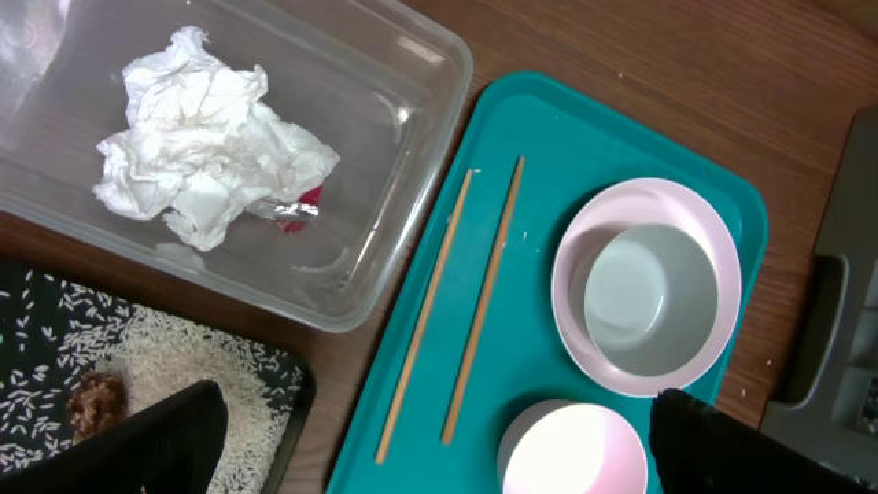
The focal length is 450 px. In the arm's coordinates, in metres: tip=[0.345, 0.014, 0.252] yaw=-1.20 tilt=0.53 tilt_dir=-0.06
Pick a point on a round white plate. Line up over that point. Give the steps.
Round white plate: pixel (641, 201)
Spot straight below the gripper: (363, 301)
Gap right in the picture ~ 0.240 m
Gap up in the picture ~ 0.083 m
Picture right, in the arm's axes = (cos(yaw), sin(yaw)) = (cos(-1.20), sin(-1.20)) = (0.362, -0.932)
Picture up, in the arm's axes = (-sin(yaw), cos(yaw)) = (0.932, 0.362)
Move = gap right * picture right + gap up * picture up = 0.240 * (0.362, -0.932) + 0.083 * (0.932, 0.362) = (0.164, -0.194) m
Target = tip + move = (0.345, 0.014) + (0.164, -0.194) = (0.509, -0.180) m
Length of the move = sqrt(0.164**2 + (-0.194)**2) = 0.254 m
Lined up before the move (within 0.02 m)? 0.254 >= 0.02, so no
